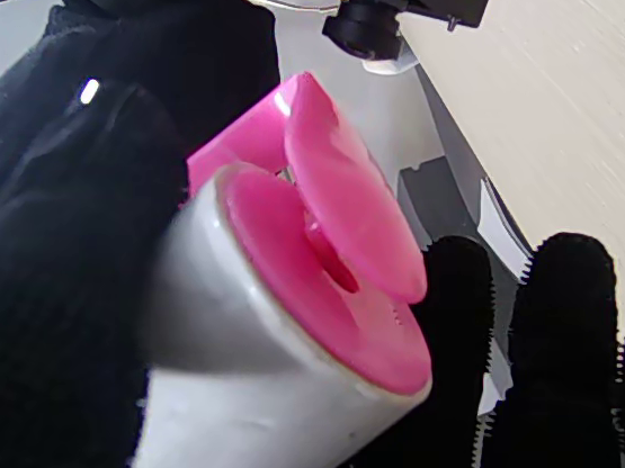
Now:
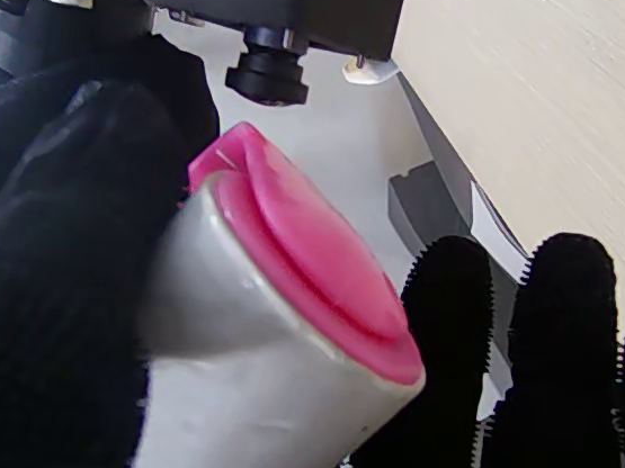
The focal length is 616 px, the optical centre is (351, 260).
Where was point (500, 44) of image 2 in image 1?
[531, 43]
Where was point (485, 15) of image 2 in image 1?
[518, 13]
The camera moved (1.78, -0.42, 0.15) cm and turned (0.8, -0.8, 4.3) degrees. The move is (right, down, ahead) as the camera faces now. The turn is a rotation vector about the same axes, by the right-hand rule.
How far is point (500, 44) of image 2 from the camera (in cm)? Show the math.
In image 1: (531, 43)
Lens distortion: small
With the camera's turn undone = (531, 43) rotated by (-0.8, 0.8, -4.3) degrees = (523, 39)
Parallax in x = 523 - 500 = 23 px
Pixels from centre = 523 - 351 = 172 px
Depth = (focal length * move right - pixels from centre * move ahead) / parallax = (616 * 1.78 - 172 * 0.15) / 23 = (1096.48 - 25.8) / 23 = 1070.68 / 23 = 46.6 cm
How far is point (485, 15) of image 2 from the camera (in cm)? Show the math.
In image 1: (518, 13)
Lens distortion: small
With the camera's turn undone = (518, 13) rotated by (-0.8, 0.8, -4.3) degrees = (508, 10)
Parallax in x = 508 - 485 = 23 px
Pixels from centre = 508 - 351 = 157 px
Depth = (focal length * move right - pixels from centre * move ahead) / parallax = (616 * 1.78 - 157 * 0.15) / 23 = (1096.48 - 23.55) / 23 = 1072.93 / 23 = 46.6 cm
